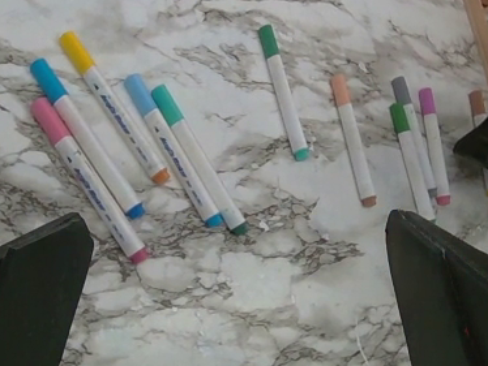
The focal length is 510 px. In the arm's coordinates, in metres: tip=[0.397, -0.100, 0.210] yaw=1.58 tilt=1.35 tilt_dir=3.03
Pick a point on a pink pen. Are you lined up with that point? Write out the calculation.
Pink pen: pixel (58, 133)
Spot straight below the gripper: (94, 315)
Gap right in the image ≈ -0.039 m
Gap up in the image ≈ 0.108 m
Image right, in the arm's axes = (cos(yaw), sin(yaw)) = (cos(1.58), sin(1.58)) = (-0.009, 1.000)
Image up, in the arm's axes = (-sin(yaw), cos(yaw)) = (-1.000, -0.009)
Move = gap right · image right + gap up · image up = -0.039 · (-0.009, 1.000) + 0.108 · (-1.000, -0.009) = (-0.108, -0.040) m
Target = tip + move = (0.397, -0.100) + (-0.108, -0.040) = (0.289, -0.140) m
Distance to move = √((-0.108)² + (-0.040)²) = 0.115 m
Lined up (within 0.02 m)? 0.115 ≥ 0.02, so no
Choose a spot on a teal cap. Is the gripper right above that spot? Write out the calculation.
Teal cap: pixel (162, 97)
Spot straight below the gripper: (94, 315)
Gap right in the image ≈ 0.025 m
Gap up in the image ≈ 0.153 m
Image right, in the arm's axes = (cos(yaw), sin(yaw)) = (cos(1.58), sin(1.58)) = (-0.009, 1.000)
Image up, in the arm's axes = (-sin(yaw), cos(yaw)) = (-1.000, -0.009)
Move = gap right · image right + gap up · image up = 0.025 · (-0.009, 1.000) + 0.153 · (-1.000, -0.009) = (-0.153, 0.024) m
Target = tip + move = (0.397, -0.100) + (-0.153, 0.024) = (0.244, -0.076) m
Distance to move = √((-0.153)² + 0.024²) = 0.155 m
Lined up (within 0.02 m)? 0.155 ≥ 0.02, so no
